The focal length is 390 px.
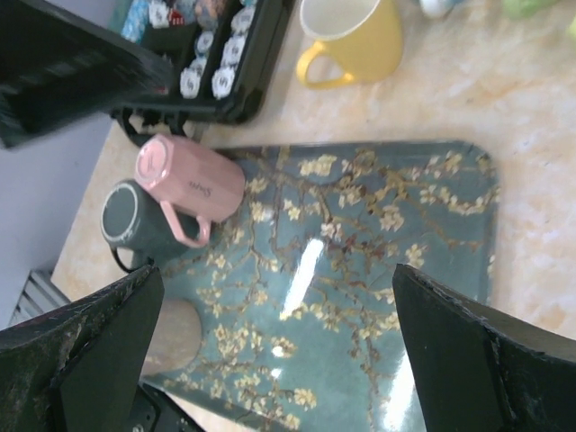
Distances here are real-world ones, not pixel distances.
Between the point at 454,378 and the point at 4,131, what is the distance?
0.198 metres

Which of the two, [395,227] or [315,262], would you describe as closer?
[395,227]

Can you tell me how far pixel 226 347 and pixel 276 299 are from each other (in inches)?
3.48

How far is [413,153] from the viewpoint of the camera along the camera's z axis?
15.03 inches

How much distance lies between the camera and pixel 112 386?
0.104 meters

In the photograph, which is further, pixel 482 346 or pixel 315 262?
pixel 315 262

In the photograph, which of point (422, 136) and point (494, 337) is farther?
point (422, 136)

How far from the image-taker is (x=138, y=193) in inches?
17.73

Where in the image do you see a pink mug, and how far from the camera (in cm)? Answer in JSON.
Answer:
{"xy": [188, 180], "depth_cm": 41.2}

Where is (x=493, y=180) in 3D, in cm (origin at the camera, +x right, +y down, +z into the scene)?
(17.5, -3.0, 33.0)

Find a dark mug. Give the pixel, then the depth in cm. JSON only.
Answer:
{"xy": [135, 220], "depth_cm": 44.2}

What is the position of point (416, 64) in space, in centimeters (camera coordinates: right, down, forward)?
(13.4, -15.8, 40.5)

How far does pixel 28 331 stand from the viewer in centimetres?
8.3

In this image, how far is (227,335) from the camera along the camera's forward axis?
0.451m

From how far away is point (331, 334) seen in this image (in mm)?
387

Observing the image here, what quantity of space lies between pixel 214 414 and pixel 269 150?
306 mm

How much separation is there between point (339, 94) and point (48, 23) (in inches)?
12.88

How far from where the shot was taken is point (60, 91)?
0.179m

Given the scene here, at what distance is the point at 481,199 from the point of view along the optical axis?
344 mm
